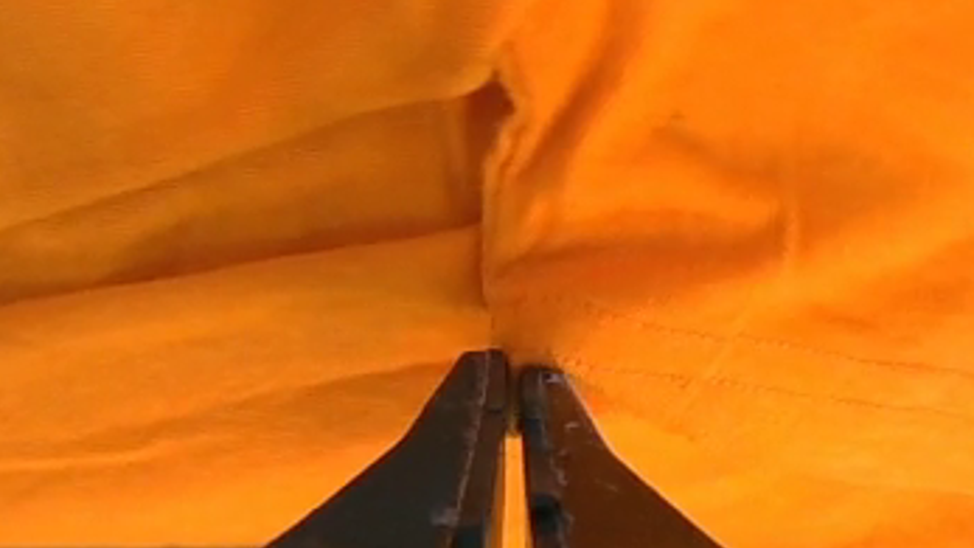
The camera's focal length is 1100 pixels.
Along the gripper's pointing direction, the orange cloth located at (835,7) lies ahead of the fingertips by 35 mm.
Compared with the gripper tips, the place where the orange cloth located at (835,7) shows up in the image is higher.
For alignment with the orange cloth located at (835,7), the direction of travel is right.
